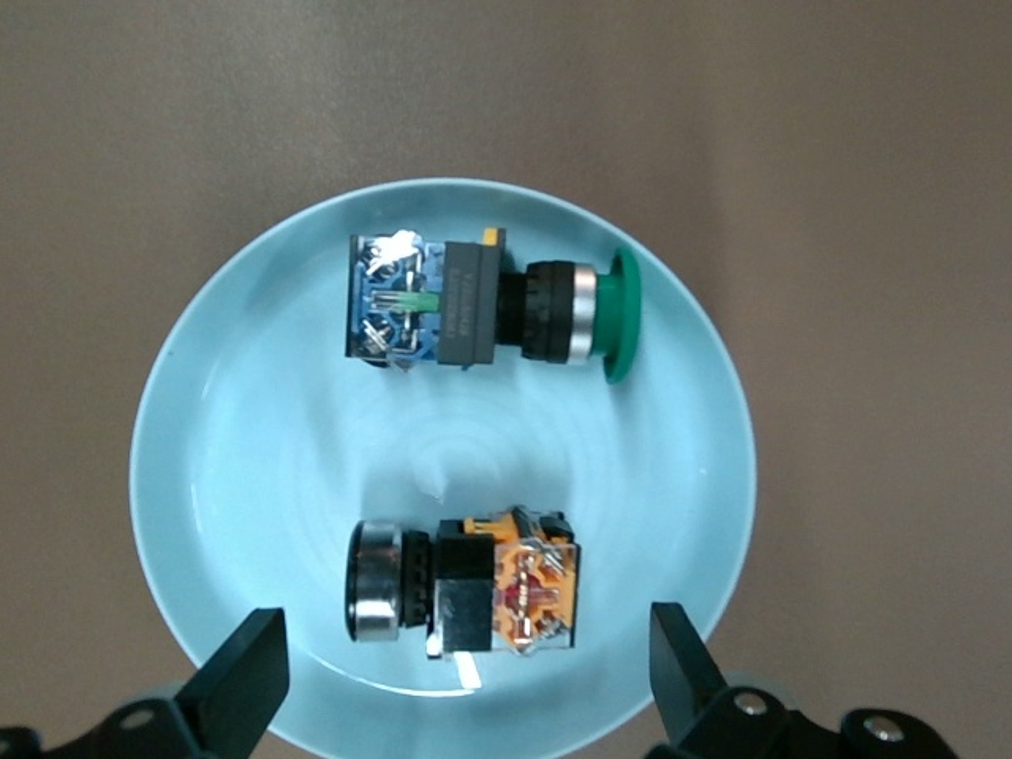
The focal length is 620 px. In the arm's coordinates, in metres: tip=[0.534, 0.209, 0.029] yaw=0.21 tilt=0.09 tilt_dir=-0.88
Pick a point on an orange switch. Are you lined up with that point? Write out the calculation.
Orange switch: at (468, 587)
Going straight down, the gripper lands at: (473, 597)
Gap right in the image ≈ -0.001 m
Gap up in the image ≈ 0.003 m
Image right, in the arm's axes = (cos(yaw), sin(yaw)) = (cos(0.21), sin(0.21)) = (0.978, 0.208)
Image up, in the arm's axes = (-sin(yaw), cos(yaw)) = (-0.208, 0.978)
Move = gap right × image right + gap up × image up = -0.001 × (0.978, 0.208) + 0.003 × (-0.208, 0.978) = (-0.002, 0.003) m
Goal = tip + move = (0.534, 0.209) + (-0.002, 0.003) = (0.532, 0.212) m
Length of the move = √((-0.002)² + 0.003²) = 0.004 m
Lined up (within 0.02 m)? 0.004 < 0.02, so yes
